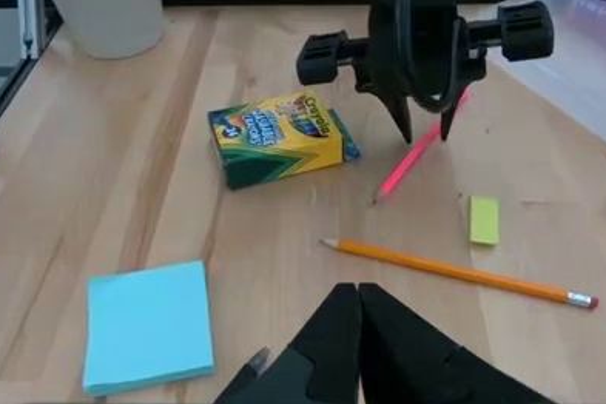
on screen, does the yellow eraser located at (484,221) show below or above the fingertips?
above
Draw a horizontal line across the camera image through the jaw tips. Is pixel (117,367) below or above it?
below
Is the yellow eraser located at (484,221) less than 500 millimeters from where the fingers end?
yes
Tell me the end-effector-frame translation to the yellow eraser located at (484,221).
right: 121 millimeters; down: 77 millimeters; forward: 251 millimeters
